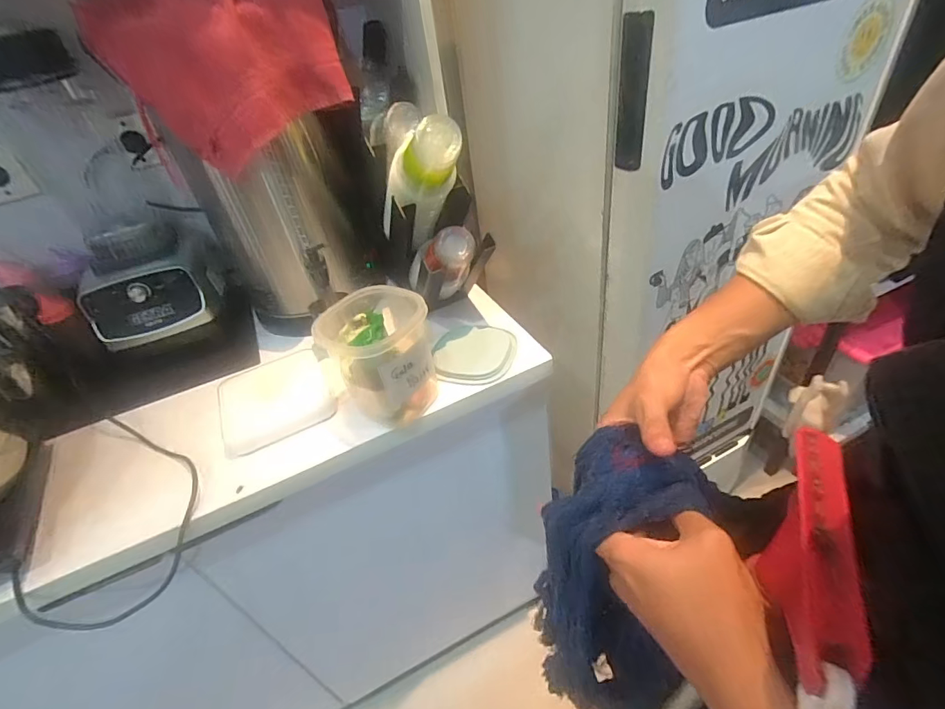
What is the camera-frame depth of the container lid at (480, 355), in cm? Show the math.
Edges: (432, 354), (516, 354)
Actual span across the view: about 13.7 cm
Apparent span = 516 - 432 = 84 px
Focal length: about 460 px
Depth = focal length * actual span / apparent span = 460 * 13.7 / 84 = 75.0 cm
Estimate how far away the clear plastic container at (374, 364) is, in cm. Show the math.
Edges: (381, 284), (382, 424)
Actual span across the view: about 19.7 cm
Apparent span = sqrt((382 - 381)^2 + (424 - 284)^2) = 140 px
Depth = focal length * actual span / apparent span = 460 * 19.7 / 140 = 64.7 cm
